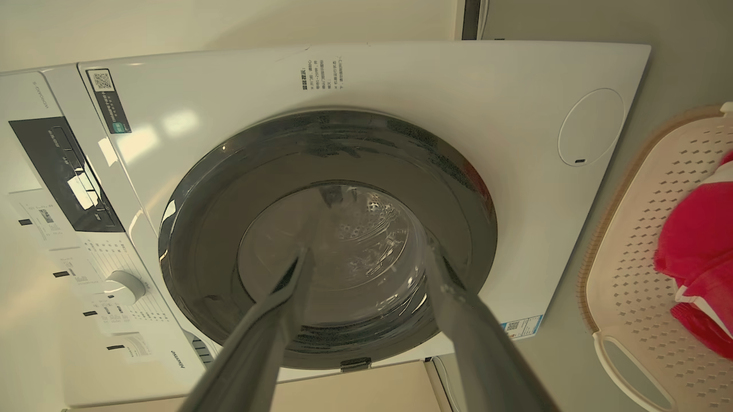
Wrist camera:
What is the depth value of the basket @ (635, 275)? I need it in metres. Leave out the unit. 0.320
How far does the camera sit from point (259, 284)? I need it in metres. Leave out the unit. 0.416
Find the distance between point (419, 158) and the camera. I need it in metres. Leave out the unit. 0.311
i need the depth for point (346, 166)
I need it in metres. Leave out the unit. 0.310
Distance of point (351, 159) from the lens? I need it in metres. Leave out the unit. 0.305
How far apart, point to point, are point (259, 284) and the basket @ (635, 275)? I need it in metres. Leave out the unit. 0.490
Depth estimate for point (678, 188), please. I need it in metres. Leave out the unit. 0.266
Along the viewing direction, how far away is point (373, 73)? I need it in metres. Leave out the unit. 0.285
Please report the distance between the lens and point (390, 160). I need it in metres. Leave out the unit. 0.309
